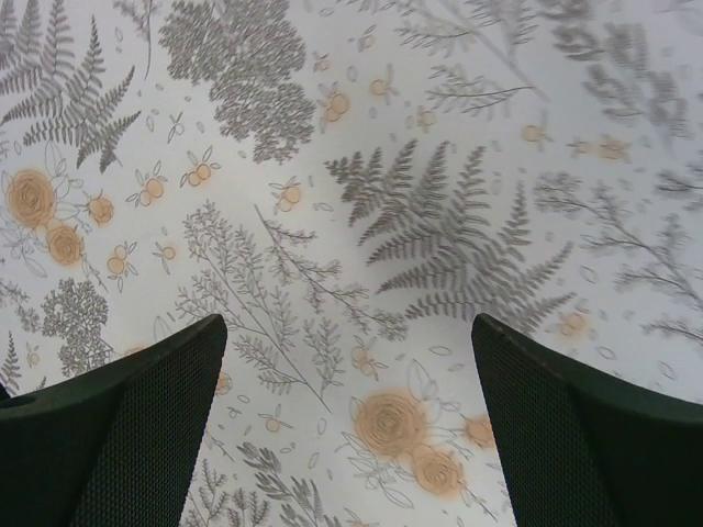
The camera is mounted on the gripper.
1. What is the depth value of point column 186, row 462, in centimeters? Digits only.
11.4
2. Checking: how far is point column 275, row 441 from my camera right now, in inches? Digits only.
11.2
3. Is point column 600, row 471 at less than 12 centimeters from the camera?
yes
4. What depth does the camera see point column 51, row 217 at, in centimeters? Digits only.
29.8
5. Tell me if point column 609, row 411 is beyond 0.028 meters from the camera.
yes
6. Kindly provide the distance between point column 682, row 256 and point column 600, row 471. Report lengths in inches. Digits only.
8.1
